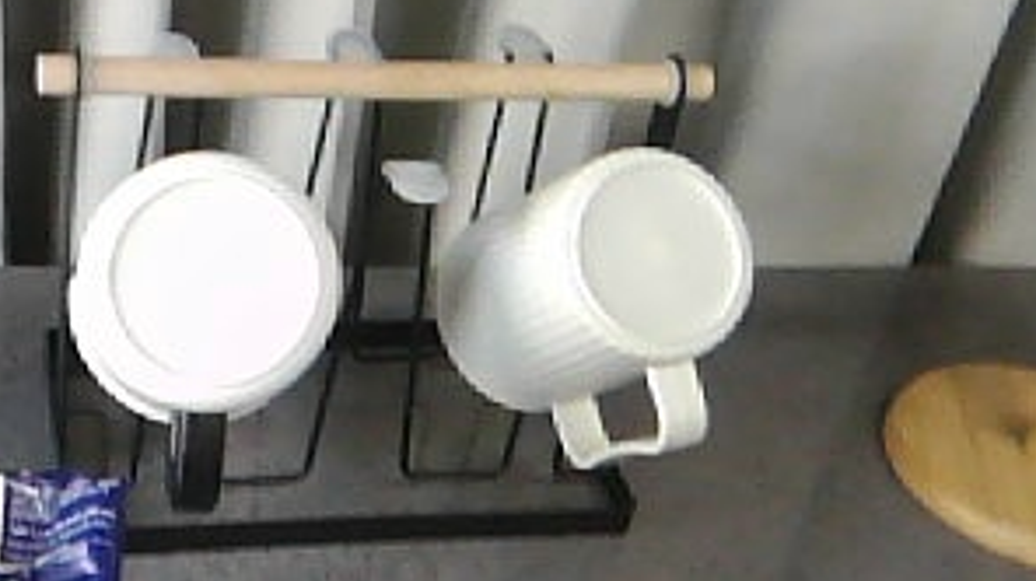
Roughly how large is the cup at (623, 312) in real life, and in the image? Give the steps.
Actual span ≈ 11.7 cm
Endpoints: (476, 391), (748, 245)
Span in pixels = √((748 - 476)² + (391 - 245)²) = 309 px
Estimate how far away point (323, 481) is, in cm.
68.6
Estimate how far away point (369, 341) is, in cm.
76.3
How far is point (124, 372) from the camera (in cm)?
56.3
